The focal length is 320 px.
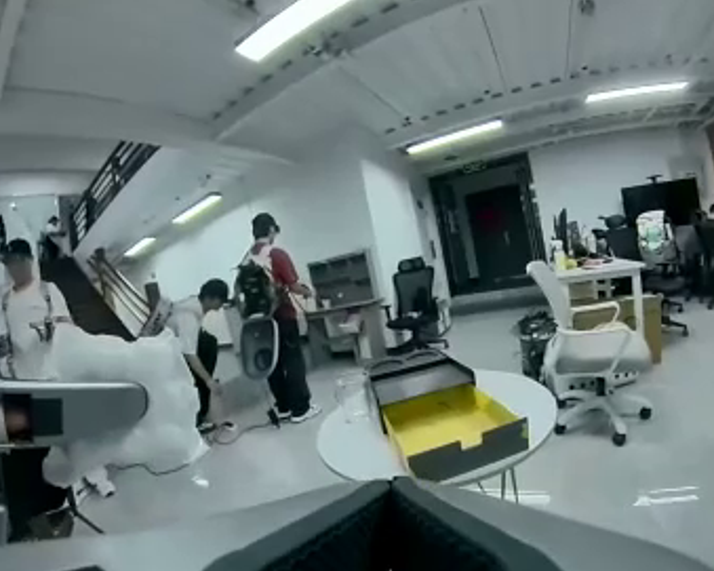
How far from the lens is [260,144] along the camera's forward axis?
3.659 meters

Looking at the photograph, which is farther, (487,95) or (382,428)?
(487,95)

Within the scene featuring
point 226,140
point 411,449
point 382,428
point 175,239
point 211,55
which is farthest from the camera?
point 175,239

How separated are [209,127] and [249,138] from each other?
0.608m

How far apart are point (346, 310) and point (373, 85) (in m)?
2.404

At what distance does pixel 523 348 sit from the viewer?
6.920ft

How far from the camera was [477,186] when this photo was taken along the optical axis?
15.747ft

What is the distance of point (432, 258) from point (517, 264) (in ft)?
4.376

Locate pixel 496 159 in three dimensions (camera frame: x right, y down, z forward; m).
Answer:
(2.118, -2.024, 4.585)

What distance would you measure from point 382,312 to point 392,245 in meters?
0.882

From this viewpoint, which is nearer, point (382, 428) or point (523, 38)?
point (382, 428)

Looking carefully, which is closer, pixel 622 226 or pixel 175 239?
pixel 622 226

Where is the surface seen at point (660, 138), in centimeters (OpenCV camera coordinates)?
(436.5, -236.1, 334.9)

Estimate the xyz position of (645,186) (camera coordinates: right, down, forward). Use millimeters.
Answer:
(4120, -1586, 3522)

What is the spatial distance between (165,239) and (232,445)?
5024mm

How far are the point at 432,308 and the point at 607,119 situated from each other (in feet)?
12.695

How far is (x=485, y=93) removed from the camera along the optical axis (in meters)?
3.337

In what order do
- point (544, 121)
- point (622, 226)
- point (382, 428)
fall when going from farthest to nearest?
point (544, 121), point (622, 226), point (382, 428)

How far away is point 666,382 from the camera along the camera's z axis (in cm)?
138.8

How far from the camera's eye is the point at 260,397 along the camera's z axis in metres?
3.129

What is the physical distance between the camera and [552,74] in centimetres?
288.5

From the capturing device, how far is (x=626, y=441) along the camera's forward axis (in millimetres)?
1067

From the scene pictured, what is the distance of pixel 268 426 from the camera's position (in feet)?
7.746
